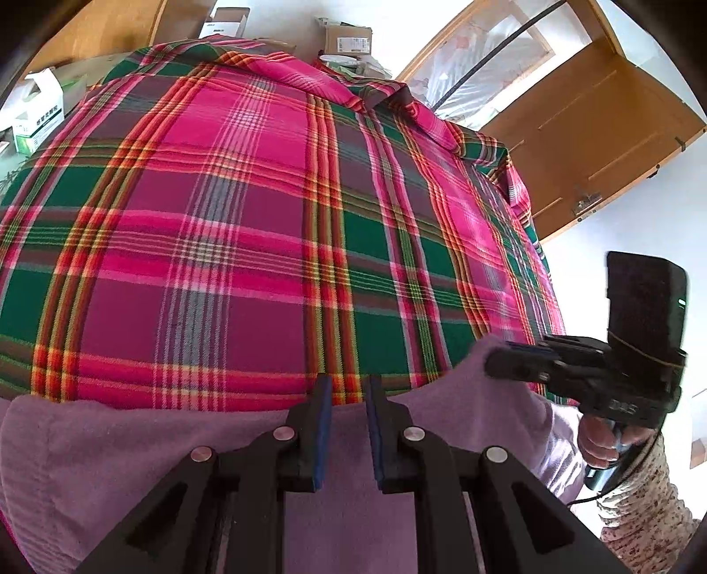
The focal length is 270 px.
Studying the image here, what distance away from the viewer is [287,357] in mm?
127

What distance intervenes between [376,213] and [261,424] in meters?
0.172

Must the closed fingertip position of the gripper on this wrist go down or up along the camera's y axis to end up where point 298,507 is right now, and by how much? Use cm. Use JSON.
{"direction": "down", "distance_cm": 5.2}

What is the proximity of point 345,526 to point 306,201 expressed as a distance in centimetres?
19.3

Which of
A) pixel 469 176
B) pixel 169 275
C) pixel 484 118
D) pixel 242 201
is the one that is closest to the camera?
pixel 169 275

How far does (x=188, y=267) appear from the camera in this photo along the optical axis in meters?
0.114

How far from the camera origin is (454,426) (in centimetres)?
15.1

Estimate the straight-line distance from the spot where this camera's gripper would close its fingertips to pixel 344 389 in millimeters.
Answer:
9

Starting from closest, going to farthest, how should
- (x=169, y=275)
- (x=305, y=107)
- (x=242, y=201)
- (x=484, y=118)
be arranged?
(x=169, y=275), (x=242, y=201), (x=305, y=107), (x=484, y=118)

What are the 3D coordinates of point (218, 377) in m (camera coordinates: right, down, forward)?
(-0.057, 0.029, 0.106)

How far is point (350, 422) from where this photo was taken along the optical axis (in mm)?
126

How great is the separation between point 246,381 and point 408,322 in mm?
110

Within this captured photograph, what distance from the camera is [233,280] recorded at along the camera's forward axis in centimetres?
12.6

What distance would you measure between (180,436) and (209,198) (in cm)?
12.5

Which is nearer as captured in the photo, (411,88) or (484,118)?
(411,88)

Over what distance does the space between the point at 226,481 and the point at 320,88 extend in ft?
1.216

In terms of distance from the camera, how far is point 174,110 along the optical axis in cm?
13.6

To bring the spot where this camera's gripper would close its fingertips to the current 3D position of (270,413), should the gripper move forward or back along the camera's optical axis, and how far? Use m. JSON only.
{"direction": "back", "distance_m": 0.024}

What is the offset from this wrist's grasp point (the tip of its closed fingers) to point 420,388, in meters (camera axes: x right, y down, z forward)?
(0.042, 0.012, 0.023)

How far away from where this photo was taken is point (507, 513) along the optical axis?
43 millimetres

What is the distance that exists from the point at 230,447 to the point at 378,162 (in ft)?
0.857

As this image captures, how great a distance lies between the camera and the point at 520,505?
4.8cm

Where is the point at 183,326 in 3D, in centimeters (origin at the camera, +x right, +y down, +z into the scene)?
(-7.5, 0.7, 10.5)

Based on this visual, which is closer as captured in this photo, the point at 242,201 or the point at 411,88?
the point at 242,201

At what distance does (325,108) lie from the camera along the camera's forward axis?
0.241m

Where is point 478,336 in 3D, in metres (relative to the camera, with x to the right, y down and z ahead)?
(0.109, 0.022, 0.214)

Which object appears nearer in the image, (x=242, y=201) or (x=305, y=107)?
(x=242, y=201)
